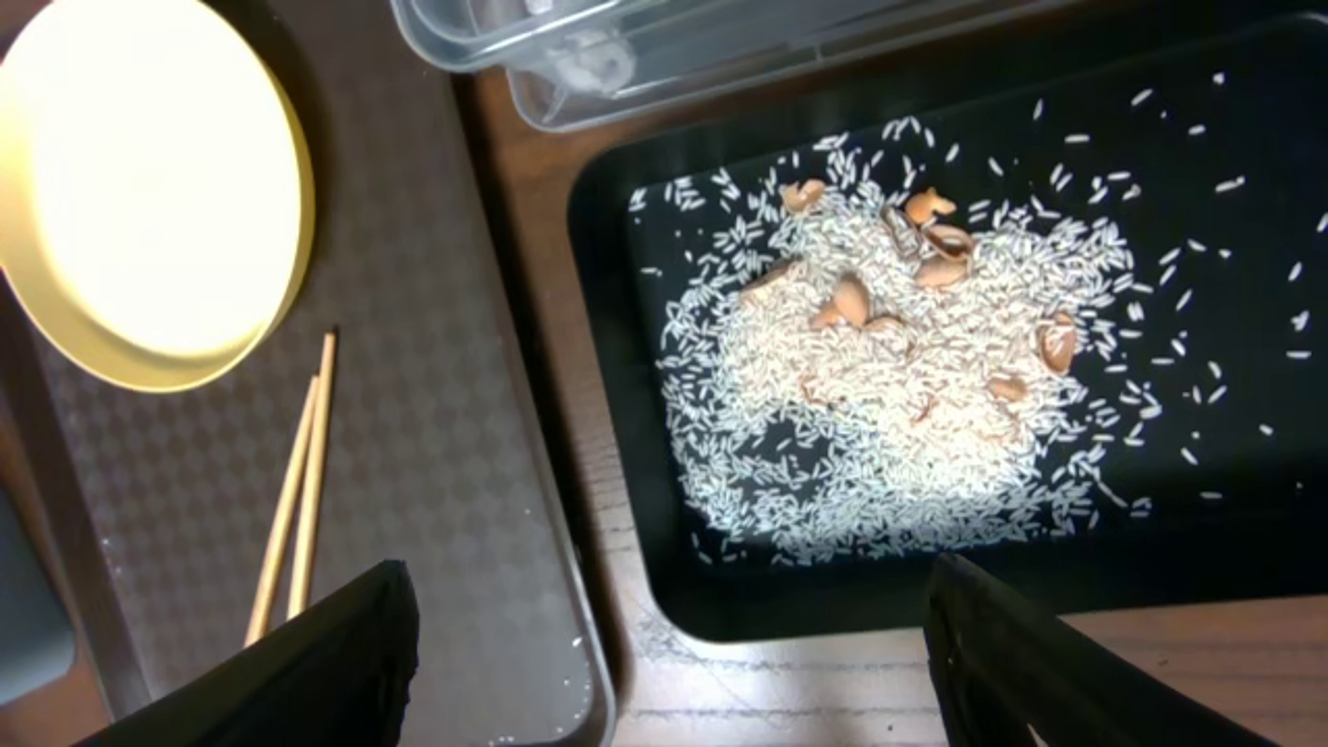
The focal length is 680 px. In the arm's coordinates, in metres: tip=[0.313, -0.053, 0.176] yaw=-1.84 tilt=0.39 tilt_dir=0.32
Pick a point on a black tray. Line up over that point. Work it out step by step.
Black tray: at (1225, 548)
Where the gripper would land: (761, 408)
Offset right in the picture: about 0.163 m
Offset up in the picture: about -0.041 m
Picture right, in the arm's axes = (cos(yaw), sin(yaw)) = (cos(-1.84), sin(-1.84)) = (-0.266, -0.964)
Picture up, in the arm's axes = (-sin(yaw), cos(yaw)) = (0.964, -0.266)
Move = offset right * picture right + offset up * picture up = 0.163 * (-0.266, -0.964) + (-0.041) * (0.964, -0.266) = (-0.083, -0.146) m
Goal = tip + move = (0.313, -0.053) + (-0.083, -0.146) = (0.230, -0.199) m
Distance to move = sqrt((-0.083)^2 + (-0.146)^2) = 0.168 m
Lined up before moving (within 0.02 m)? 0.168 >= 0.02, so no
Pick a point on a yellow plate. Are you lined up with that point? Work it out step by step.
Yellow plate: at (154, 154)
Where the gripper would land: (761, 408)
Offset right in the picture: about -0.294 m
Offset up in the picture: about 0.113 m
Picture right, in the arm's axes = (cos(yaw), sin(yaw)) = (cos(-1.84), sin(-1.84)) = (-0.266, -0.964)
Picture up, in the arm's axes = (-sin(yaw), cos(yaw)) = (0.964, -0.266)
Move = offset right * picture right + offset up * picture up = -0.294 * (-0.266, -0.964) + 0.113 * (0.964, -0.266) = (0.187, 0.253) m
Goal = tip + move = (0.313, -0.053) + (0.187, 0.253) = (0.500, 0.200) m
Distance to move = sqrt(0.187^2 + 0.253^2) = 0.315 m
Lined up (within 0.02 m)? 0.315 >= 0.02, so no
